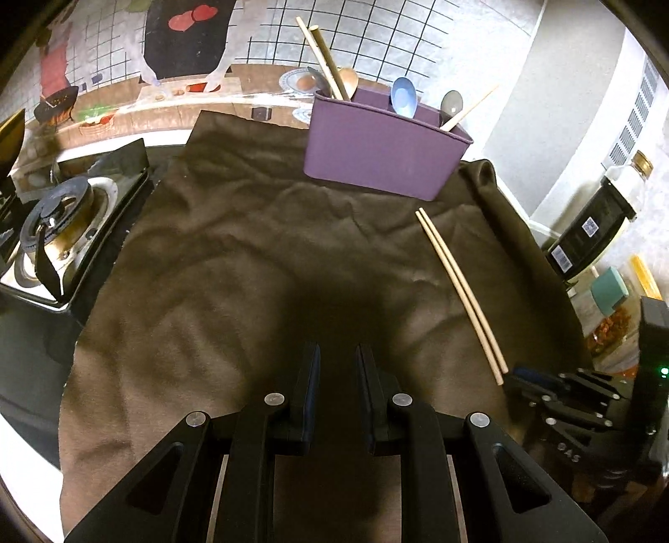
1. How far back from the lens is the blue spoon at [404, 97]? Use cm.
24.9 centimetres
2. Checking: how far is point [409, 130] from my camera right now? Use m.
0.230 metres
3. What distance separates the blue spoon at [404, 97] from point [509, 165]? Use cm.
21.7 centimetres
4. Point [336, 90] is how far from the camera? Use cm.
23.2 centimetres
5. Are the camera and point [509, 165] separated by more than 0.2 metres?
yes
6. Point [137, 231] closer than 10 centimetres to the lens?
no
